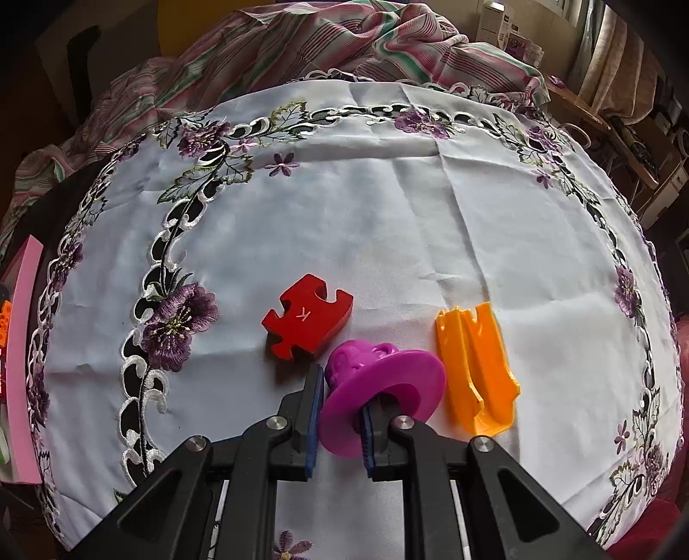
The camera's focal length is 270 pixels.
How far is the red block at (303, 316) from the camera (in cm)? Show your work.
Real size ≈ 3.3 cm
Endpoints: (280, 299), (331, 338)
Size in pixels = √((331 − 280)² + (338 − 299)²) = 64 px
Depth = focal length × real size ÷ size in pixels = 270 × 3.3 ÷ 64 = 13.9 cm
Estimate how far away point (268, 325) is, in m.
0.129
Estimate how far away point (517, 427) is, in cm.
11.4
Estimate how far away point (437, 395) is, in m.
0.103
